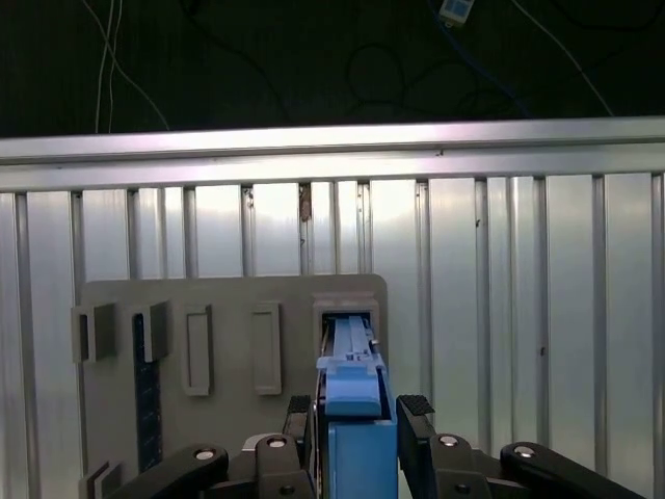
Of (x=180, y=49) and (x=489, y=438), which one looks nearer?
(x=489, y=438)

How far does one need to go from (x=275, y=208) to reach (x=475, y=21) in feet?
3.47

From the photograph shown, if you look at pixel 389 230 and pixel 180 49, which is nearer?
pixel 389 230

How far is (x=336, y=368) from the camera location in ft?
0.45

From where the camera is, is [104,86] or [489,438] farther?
[104,86]

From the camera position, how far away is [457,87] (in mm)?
1070

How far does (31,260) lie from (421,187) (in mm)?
273

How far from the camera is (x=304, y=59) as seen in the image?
3.538ft

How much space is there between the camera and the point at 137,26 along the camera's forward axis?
1.09 metres

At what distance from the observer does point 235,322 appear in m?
0.27

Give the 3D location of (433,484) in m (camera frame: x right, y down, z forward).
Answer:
(0.024, 0.053, 0.093)

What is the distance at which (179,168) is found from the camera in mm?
280

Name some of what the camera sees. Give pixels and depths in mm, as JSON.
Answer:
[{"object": "disk", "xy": [352, 355], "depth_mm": 156}]

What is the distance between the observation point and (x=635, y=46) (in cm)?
106.0

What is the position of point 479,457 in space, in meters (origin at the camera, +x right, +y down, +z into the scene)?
(0.041, 0.056, 0.112)

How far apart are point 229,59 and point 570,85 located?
899 millimetres

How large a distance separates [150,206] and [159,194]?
0.033 ft

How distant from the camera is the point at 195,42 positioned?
108.7 centimetres
